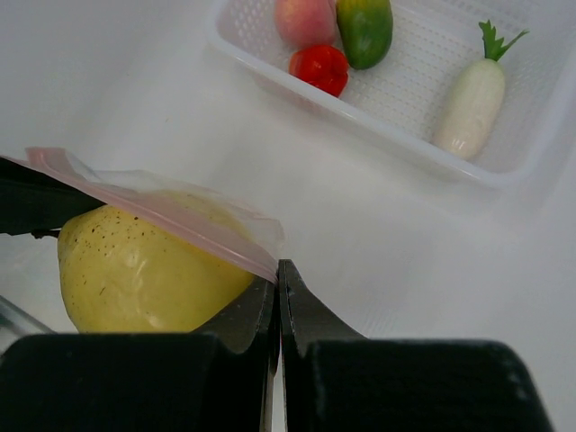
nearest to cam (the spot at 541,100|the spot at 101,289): spot at 101,289
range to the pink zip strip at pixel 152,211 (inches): 5.0
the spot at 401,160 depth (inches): 16.5
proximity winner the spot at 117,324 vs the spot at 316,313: spot at 316,313
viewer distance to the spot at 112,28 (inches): 18.5
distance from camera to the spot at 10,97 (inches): 17.7
